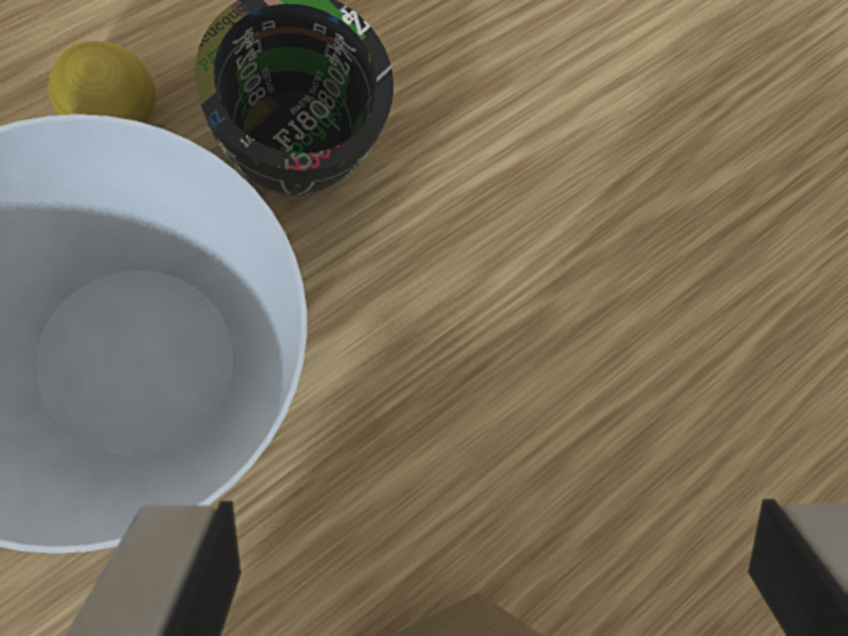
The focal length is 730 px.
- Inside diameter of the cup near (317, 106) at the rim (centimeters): 4
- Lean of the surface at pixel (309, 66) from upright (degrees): 13
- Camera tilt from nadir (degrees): 16
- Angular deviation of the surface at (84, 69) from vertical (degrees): 81
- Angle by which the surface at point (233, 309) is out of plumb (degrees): 19
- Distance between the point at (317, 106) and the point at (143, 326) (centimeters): 9
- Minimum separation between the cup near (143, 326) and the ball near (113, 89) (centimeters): 3
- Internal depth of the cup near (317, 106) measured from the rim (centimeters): 4
